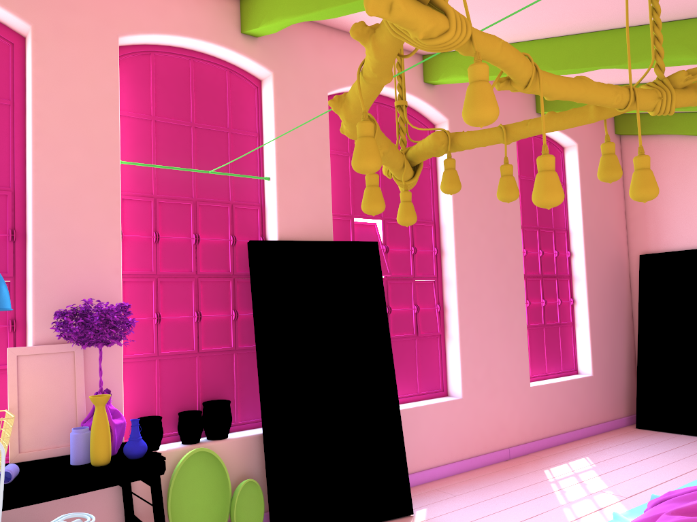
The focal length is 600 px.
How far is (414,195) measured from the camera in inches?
240

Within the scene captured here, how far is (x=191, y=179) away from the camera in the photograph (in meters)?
4.68

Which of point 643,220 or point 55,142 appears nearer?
point 55,142

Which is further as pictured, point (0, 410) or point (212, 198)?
point (212, 198)

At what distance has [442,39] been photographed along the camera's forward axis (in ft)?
5.35

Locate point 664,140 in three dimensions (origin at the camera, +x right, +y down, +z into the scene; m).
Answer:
(4.05, -1.64, 7.74)

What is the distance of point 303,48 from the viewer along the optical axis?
202 inches

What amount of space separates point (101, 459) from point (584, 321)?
5.97 meters

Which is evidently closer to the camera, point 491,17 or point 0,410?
point 0,410

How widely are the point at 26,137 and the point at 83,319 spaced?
1.31 m

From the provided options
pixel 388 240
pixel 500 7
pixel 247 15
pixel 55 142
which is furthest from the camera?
pixel 388 240

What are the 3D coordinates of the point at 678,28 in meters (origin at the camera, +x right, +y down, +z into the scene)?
(2.21, -1.60, 4.04)

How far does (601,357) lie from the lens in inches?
296

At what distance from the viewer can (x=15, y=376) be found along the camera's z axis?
11.9 feet

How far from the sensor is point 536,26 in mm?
4593

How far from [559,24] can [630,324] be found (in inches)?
192

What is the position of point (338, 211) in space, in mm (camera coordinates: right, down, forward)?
(-90, -520, 5510)

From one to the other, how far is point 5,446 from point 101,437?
1.63 feet

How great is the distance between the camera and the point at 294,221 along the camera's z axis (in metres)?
4.95

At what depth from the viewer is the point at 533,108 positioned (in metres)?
7.07

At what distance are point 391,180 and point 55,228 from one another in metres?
3.15

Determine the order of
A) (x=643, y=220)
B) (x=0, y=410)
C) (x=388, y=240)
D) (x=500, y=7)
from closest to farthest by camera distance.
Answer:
(x=0, y=410), (x=500, y=7), (x=388, y=240), (x=643, y=220)

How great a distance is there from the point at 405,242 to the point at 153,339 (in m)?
2.65
